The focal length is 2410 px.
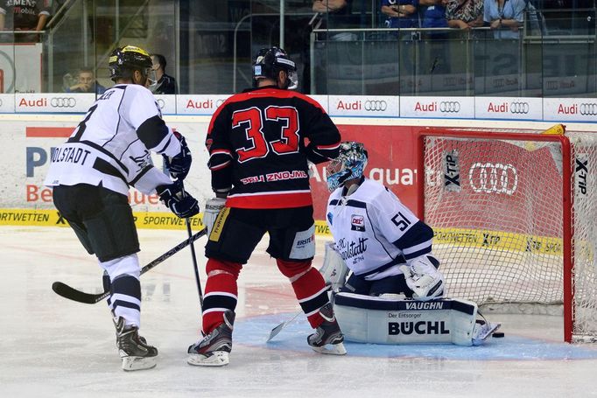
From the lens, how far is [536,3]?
669 inches

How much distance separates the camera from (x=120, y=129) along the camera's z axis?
8.88 meters

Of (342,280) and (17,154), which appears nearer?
(342,280)

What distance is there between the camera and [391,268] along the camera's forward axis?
9.84m

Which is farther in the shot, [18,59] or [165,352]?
[18,59]

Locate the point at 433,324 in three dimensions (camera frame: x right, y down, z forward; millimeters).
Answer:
(541, 501, 9648)

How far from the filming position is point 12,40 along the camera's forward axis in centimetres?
1880

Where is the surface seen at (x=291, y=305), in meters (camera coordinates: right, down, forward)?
(-0.04, 0.52, 11.78)

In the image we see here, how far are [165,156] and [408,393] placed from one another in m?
1.60

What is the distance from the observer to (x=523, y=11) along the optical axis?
1719 cm

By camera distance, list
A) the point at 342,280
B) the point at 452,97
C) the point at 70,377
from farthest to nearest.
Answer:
the point at 452,97, the point at 342,280, the point at 70,377

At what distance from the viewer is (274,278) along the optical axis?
529 inches

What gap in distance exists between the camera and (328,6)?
58.7ft

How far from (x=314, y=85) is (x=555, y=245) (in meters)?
6.12

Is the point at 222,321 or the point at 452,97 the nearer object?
the point at 222,321

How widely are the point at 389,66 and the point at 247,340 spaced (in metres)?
7.99

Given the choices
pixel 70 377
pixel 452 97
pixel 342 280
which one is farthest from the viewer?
pixel 452 97

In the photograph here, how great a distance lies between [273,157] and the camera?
29.3ft

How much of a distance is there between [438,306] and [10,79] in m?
9.65

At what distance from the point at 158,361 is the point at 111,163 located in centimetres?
80

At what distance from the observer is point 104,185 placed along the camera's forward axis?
8797 mm

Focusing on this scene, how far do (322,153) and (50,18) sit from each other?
32.9 feet

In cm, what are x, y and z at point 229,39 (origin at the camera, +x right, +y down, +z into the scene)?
(-52, -120, 1823)
